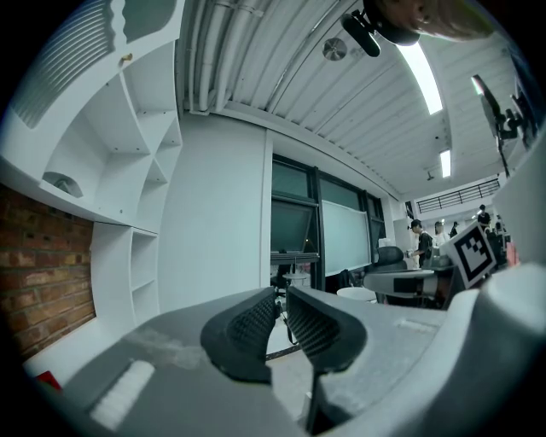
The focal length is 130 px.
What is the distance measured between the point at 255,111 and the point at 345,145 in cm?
149.6

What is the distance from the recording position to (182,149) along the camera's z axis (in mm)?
958

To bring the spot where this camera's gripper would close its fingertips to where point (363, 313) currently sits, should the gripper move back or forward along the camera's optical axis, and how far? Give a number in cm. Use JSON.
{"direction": "back", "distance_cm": 5.8}

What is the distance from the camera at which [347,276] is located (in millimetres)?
1816

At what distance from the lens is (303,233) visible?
6.032 ft

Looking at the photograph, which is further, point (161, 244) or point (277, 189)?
point (277, 189)

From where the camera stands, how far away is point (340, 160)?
6.001 ft

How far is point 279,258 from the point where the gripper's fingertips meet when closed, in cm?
142.2

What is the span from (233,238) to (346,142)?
7.179 ft

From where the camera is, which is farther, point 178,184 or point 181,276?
point 178,184

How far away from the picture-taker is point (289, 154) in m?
1.766

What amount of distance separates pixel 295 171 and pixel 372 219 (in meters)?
2.127

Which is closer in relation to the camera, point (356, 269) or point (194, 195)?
point (194, 195)

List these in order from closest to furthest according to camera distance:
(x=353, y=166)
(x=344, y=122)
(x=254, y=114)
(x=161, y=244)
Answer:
(x=161, y=244), (x=254, y=114), (x=344, y=122), (x=353, y=166)

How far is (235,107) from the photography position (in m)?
1.167

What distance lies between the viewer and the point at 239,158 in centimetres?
120.6

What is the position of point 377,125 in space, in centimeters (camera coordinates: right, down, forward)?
(149.1, -141.8, 133.1)

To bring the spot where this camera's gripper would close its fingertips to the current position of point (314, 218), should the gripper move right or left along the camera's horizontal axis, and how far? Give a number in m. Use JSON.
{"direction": "right", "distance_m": 0.565}

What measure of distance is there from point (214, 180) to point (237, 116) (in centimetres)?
87.8

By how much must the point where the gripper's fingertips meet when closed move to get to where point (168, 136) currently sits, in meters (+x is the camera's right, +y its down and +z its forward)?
(-0.686, -0.598, 0.472)

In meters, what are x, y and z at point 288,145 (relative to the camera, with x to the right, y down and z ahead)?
(0.177, -1.059, 1.618)

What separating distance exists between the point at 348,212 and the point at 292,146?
1.551 meters

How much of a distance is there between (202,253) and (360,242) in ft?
8.649

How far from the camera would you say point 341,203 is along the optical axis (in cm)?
223.8

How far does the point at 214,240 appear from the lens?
973mm

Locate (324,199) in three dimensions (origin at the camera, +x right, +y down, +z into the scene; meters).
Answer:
(0.802, -0.378, 2.034)

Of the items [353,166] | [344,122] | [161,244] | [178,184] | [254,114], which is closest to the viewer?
[161,244]
